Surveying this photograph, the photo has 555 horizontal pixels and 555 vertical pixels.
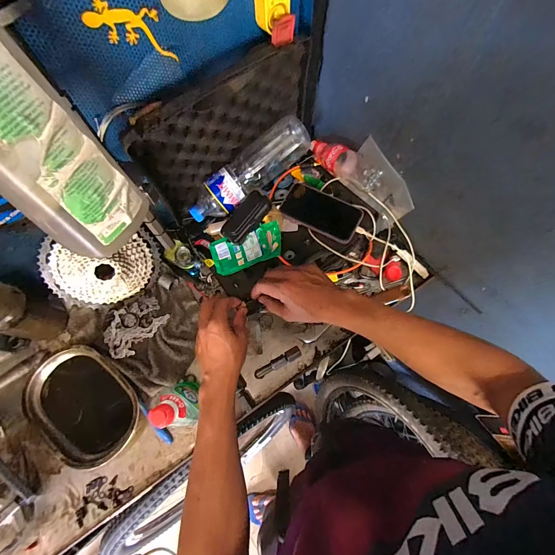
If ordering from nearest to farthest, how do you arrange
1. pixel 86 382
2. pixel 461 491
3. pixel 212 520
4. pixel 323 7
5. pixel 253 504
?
pixel 461 491 → pixel 212 520 → pixel 323 7 → pixel 86 382 → pixel 253 504

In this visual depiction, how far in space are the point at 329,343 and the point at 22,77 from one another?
54.7 cm

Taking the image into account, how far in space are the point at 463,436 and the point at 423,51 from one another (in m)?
0.856

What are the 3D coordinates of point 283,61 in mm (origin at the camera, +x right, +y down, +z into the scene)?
(11, -353, 490)

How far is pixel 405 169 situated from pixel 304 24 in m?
0.282

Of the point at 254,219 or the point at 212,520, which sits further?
the point at 254,219

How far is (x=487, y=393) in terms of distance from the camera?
0.363 m

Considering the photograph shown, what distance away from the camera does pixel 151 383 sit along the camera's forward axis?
56.4cm

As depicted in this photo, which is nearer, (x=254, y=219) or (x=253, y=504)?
(x=254, y=219)

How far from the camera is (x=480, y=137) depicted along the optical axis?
0.394m

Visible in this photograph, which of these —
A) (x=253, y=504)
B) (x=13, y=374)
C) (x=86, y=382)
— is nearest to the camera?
(x=13, y=374)

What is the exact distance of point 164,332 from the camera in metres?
0.593

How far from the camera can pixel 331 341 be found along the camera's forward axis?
58.4cm

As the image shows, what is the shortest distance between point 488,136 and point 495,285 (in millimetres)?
256

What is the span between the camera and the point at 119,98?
1.352 ft

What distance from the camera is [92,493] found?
50.7cm

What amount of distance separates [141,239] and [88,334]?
215 millimetres

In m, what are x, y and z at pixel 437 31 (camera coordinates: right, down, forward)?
(0.196, -0.301, 0.368)

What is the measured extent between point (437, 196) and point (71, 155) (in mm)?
524

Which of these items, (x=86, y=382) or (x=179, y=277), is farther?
(x=86, y=382)

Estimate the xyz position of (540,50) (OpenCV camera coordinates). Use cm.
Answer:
(25.9, -22.4, 29.6)

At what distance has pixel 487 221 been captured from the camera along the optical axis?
1.499 feet

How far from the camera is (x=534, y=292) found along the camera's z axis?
0.458 m
